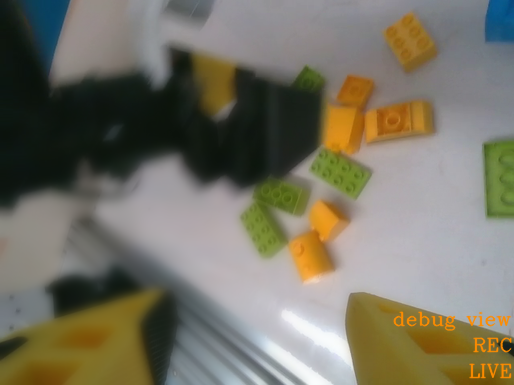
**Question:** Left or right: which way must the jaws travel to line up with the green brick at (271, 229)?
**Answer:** Right.

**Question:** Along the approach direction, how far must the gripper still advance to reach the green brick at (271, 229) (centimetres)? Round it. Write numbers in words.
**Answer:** Twenty-four centimetres.

